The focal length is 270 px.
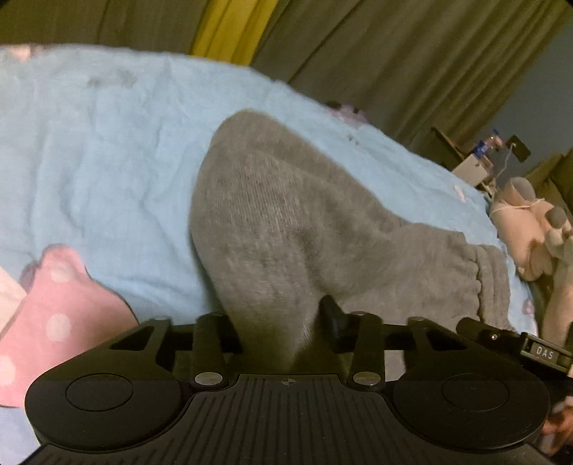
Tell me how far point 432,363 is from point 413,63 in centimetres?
136.1

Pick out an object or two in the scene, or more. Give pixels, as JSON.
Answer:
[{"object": "pants", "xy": [272, 222]}]

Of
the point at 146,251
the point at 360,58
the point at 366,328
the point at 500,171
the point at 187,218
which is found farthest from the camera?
the point at 500,171

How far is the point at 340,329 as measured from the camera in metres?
0.107

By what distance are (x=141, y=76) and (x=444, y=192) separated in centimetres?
58.0

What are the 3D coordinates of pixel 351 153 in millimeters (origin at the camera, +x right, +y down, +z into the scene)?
(91, -119, 360)

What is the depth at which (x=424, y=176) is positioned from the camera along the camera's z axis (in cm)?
49.1

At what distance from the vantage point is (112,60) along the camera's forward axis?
230mm

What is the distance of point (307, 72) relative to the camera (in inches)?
38.60

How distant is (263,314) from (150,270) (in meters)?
0.074

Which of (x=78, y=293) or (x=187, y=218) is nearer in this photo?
(x=78, y=293)

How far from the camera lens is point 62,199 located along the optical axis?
0.126 m

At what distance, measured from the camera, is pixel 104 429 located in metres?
0.035

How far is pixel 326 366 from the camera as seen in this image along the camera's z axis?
118mm

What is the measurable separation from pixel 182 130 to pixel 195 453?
9.56 inches

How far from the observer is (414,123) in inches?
49.64

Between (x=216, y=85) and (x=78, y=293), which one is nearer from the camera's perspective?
(x=78, y=293)

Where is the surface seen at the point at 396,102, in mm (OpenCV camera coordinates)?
(550, -681, 1150)
